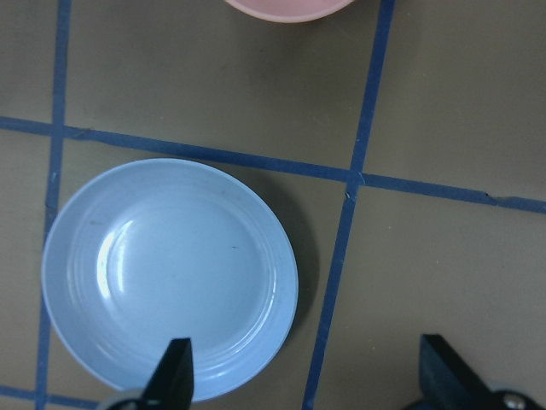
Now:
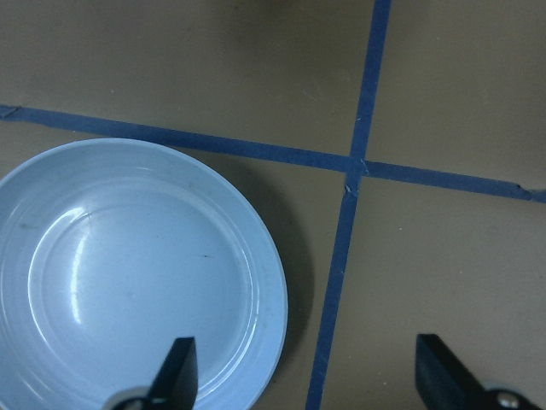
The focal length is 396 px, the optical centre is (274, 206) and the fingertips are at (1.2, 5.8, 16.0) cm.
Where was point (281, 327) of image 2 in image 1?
[293, 302]
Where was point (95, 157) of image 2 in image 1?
[149, 172]
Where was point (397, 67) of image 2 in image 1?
[390, 99]
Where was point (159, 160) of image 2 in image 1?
[199, 174]
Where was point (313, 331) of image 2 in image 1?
[318, 306]
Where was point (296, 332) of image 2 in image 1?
[304, 306]
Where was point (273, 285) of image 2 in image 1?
[287, 271]
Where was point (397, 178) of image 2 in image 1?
[388, 187]
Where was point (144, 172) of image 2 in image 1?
[187, 183]
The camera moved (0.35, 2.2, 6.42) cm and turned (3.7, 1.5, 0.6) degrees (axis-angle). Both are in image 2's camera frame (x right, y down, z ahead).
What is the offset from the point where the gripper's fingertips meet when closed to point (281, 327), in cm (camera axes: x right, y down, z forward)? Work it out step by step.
Same point in image 1: (293, 302)
Lens distortion: small
Without the rotation = (293, 302) rotated by (-3.7, -1.5, -0.6) degrees = (284, 329)
Parallax in x = 284 - 281 = 3 px, too small to triangulate
Depth ~ 23.5 cm
Right of the camera = (x - centre x) * depth / focal length = (281 - 274) * 23.5 / 396 = 0.4 cm
Down from the camera = (y - centre y) * depth / focal length = (327 - 206) * 23.5 / 396 = 7.2 cm
Offset = (right, down, depth) - fingertips = (0.4, 7.2, 23.5) - (1.2, 5.8, 16.0) = (-0.8, 1.4, 7.5) cm
If I closed now, would that point be between the fingertips? no
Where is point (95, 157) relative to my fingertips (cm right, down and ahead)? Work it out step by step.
Same point in image 1: (149, 172)
Lens distortion: small
Without the rotation = (149, 172) rotated by (-3.7, -1.5, -0.6) degrees = (138, 199)
Parallax in x = 138 - 95 = 43 px
Pixels from centre = 138 - 274 = -136 px
Depth = (focal length * move right - pixels from centre * move ahead) / parallax = (396 * 0.35 - (-136) * 6.42) / 43 = (138.6 - (-873.12)) / 43 = 1011.72 / 43 = 23.5 cm
Right of the camera = (x - centre x) * depth / focal length = (95 - 274) * 23.5 / 396 = -10.6 cm
Down from the camera = (y - centre y) * depth / focal length = (157 - 206) * 23.5 / 396 = -2.9 cm
Offset = (right, down, depth) - fingertips = (-10.6, -2.9, 23.5) - (1.2, 5.8, 16.0) = (-11.8, -8.7, 7.5) cm
If I closed now, would that point be between the fingertips? no
